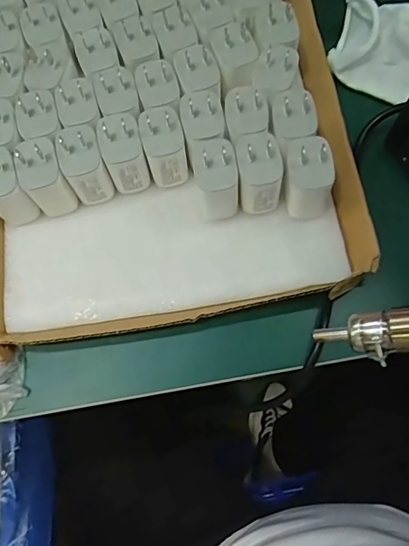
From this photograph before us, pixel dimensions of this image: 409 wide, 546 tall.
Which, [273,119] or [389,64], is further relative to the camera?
[389,64]

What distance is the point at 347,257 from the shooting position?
0.334m

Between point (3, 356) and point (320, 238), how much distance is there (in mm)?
239

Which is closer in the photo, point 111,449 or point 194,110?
point 194,110

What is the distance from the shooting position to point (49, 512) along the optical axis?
1.938 ft

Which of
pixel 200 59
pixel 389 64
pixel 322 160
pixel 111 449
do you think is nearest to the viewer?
pixel 322 160

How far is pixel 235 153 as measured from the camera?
12.37 inches

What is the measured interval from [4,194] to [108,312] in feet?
0.357

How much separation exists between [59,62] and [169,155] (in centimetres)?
11.4

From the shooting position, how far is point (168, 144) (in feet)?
1.064

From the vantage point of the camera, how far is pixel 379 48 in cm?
40.5

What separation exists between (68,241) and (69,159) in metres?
0.062

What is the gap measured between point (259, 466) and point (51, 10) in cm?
68.1

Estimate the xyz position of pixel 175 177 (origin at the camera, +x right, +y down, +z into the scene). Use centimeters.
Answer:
(-2.2, -7.2, 34.4)

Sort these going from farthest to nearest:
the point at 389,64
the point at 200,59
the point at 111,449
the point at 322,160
the point at 111,449 > the point at 389,64 > the point at 200,59 > the point at 322,160

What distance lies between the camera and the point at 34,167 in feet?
1.045

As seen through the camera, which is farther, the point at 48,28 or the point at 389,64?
the point at 389,64

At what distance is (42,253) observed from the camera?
34.5 centimetres

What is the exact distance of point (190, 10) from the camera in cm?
35.7

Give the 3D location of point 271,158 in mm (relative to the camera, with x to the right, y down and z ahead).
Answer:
(45, -77, 308)

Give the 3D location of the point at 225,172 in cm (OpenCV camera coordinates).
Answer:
(1.4, -6.8, 31.1)

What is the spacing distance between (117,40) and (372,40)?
8.36 inches

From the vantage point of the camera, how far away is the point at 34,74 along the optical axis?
0.343 metres
